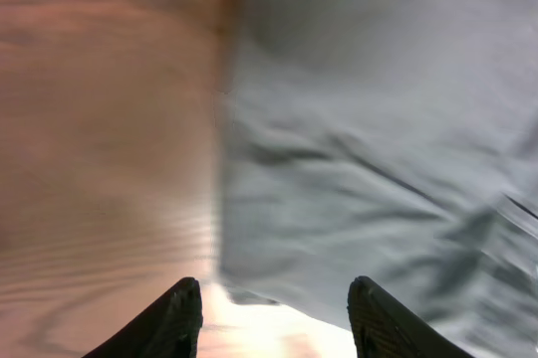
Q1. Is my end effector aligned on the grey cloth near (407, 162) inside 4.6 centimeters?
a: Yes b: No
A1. b

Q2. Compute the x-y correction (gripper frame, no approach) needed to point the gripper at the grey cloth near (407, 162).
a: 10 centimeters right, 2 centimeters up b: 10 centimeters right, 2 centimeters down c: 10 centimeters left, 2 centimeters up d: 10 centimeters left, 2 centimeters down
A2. b

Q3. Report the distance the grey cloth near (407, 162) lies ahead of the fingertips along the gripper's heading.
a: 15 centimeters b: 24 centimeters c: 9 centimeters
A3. a

